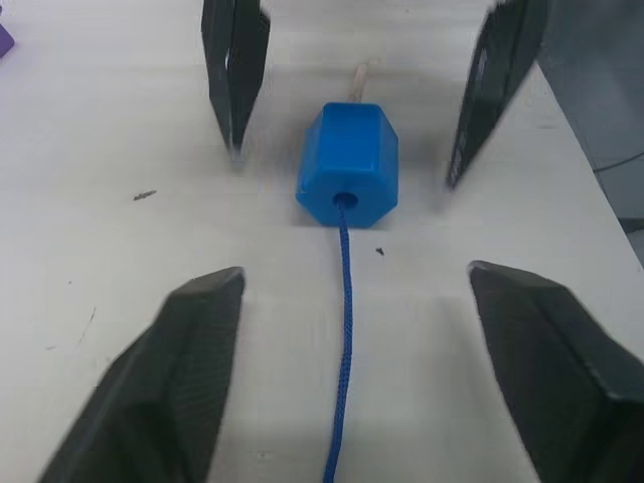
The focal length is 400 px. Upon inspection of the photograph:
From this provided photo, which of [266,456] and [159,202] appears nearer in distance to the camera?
[266,456]

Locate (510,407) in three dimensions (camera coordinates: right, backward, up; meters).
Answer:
(0.036, -0.076, -0.032)

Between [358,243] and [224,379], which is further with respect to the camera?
[358,243]

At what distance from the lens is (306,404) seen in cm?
10.3

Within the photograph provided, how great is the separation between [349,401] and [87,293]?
0.089 metres

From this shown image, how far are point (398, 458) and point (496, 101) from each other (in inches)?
3.94

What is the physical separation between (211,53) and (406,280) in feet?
0.312

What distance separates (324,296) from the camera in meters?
0.121

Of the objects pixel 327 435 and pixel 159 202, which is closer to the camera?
pixel 327 435

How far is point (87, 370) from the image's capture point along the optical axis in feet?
0.365

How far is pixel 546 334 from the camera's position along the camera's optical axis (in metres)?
0.065

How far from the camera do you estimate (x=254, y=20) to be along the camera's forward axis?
131 mm

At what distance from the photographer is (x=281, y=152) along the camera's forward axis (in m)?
0.157

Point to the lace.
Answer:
(348, 333)

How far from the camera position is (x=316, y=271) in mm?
126

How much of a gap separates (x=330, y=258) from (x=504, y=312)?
61 mm

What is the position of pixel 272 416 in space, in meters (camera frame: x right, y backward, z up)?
(-0.013, -0.101, -0.045)

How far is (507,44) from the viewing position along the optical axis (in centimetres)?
11.0
